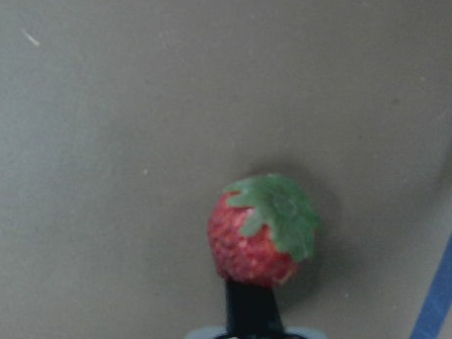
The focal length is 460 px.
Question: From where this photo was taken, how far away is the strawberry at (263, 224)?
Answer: roughly 5.1 inches

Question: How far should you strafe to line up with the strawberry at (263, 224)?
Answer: right 0.1 inches

